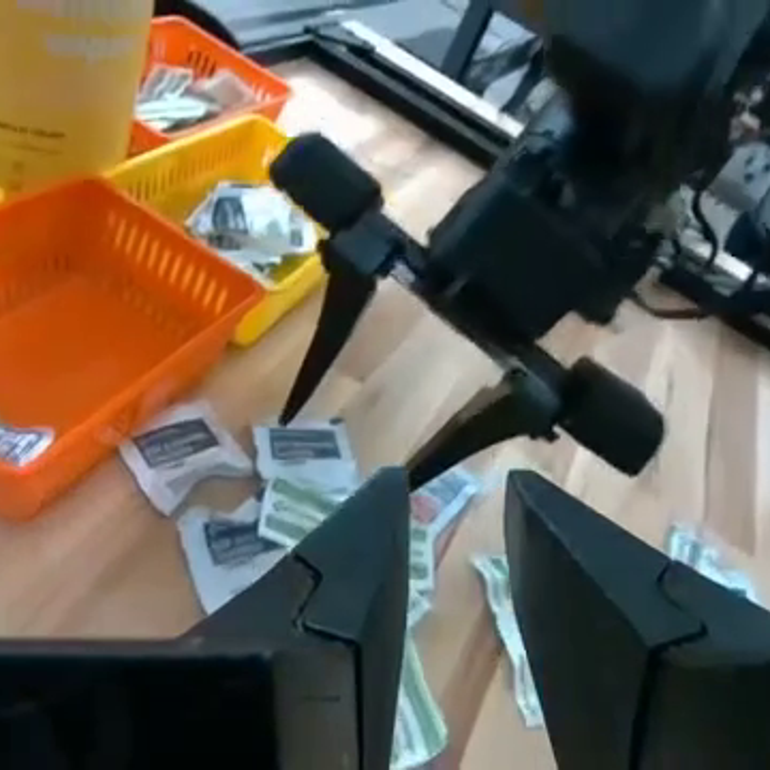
I want to know the distance between the gripper fingertips and the orange basket @ 58,298. [cm]
31.1 cm in a straight line.
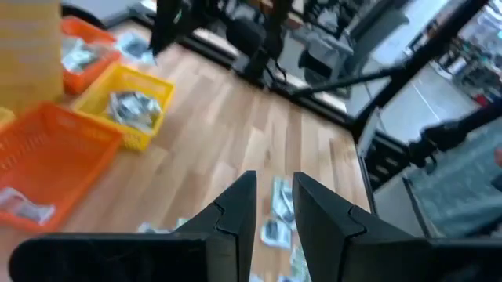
I want to know the distance between the gripper fingertips and the orange basket @ 58,146. [cm]
37.7 cm in a straight line.
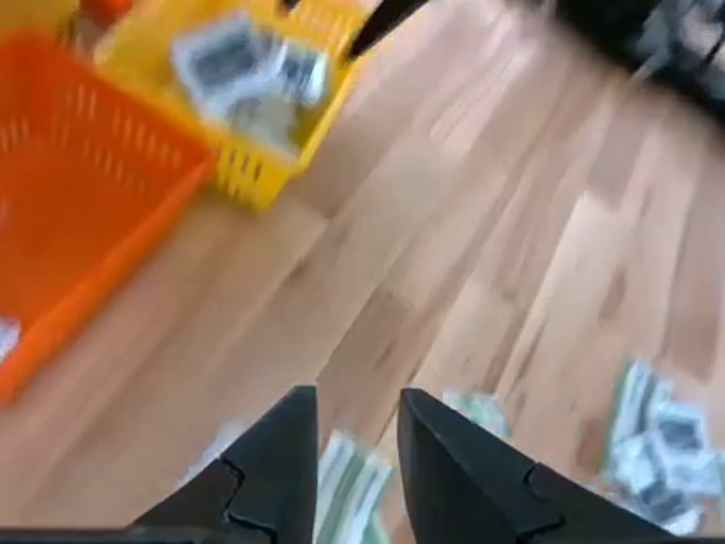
I want to know the distance between the gripper fingertips and the orange basket @ 13,168. [cm]
25.8 cm in a straight line.
